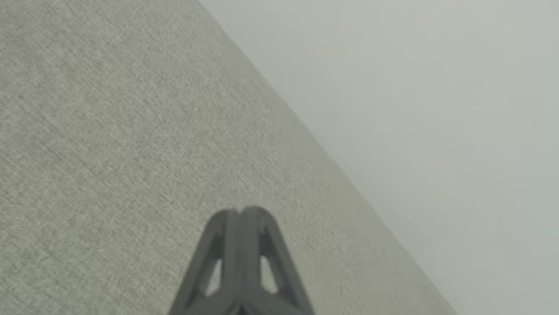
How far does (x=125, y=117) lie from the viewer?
0.847ft

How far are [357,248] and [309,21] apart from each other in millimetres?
333

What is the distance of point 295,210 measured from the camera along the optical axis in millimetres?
343

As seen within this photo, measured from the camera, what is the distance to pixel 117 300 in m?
0.201

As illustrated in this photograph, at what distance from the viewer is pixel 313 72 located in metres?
0.668

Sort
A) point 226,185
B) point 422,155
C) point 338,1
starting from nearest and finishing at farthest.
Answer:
1. point 226,185
2. point 338,1
3. point 422,155

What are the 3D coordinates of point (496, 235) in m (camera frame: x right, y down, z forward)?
(0.319, 0.114, 0.768)

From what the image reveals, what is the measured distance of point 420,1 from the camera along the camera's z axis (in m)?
0.605

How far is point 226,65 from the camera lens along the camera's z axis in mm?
377

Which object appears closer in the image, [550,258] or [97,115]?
[97,115]

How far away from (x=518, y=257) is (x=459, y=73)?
0.320 meters

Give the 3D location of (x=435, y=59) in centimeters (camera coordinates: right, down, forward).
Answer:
(18.7, -11.6, 63.8)

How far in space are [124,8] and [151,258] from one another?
161 mm

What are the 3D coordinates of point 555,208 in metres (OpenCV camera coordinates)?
(0.383, 0.071, 0.729)

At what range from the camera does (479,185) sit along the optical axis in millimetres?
725

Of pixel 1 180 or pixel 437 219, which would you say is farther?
pixel 437 219

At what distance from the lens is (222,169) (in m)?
0.302

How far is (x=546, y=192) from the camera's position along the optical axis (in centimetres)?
71.8

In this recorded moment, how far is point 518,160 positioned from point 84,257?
632mm

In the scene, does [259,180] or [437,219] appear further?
[437,219]

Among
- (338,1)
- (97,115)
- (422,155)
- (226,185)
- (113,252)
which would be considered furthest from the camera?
(422,155)

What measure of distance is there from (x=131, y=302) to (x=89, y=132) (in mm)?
79

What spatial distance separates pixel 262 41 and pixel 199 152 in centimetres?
38.9
